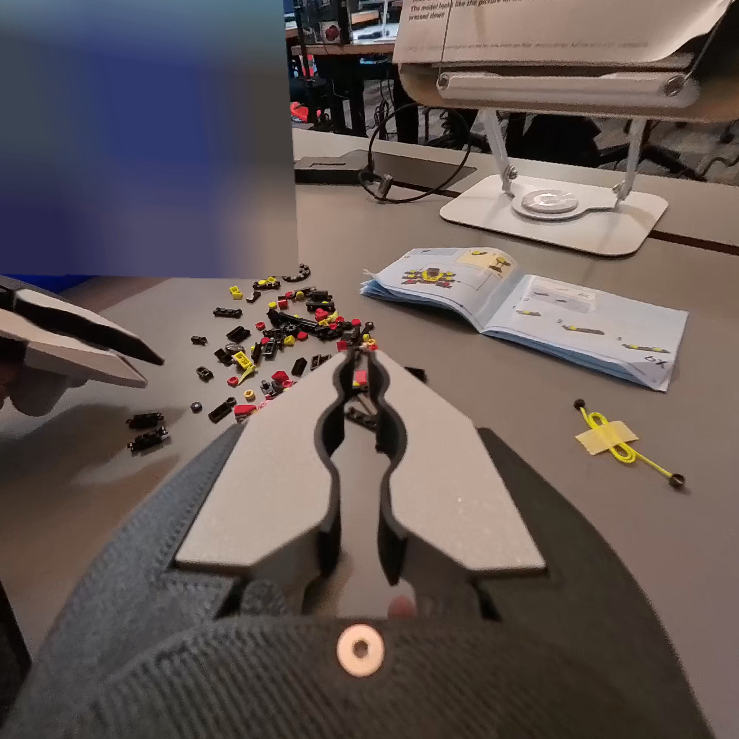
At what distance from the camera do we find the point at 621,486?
222mm

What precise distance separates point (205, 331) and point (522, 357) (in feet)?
0.938

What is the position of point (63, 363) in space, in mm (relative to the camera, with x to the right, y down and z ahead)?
(-186, -3, 228)

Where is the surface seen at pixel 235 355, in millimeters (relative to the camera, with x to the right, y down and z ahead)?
(-117, -11, 331)

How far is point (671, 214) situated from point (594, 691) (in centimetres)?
55.5

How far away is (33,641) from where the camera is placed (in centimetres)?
18.5

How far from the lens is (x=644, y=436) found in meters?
0.244

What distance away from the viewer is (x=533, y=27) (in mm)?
338

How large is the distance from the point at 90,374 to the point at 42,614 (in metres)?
0.135

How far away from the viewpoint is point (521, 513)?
0.236ft

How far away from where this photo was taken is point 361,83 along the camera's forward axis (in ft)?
7.555

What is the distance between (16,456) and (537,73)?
52.8 centimetres

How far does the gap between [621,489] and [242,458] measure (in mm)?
226

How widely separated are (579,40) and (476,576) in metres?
0.420

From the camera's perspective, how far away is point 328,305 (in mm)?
367

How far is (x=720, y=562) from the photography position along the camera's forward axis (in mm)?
189

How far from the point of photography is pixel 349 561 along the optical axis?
0.666ft

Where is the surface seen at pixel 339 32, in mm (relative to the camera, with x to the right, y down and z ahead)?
(-144, -1547, 1844)
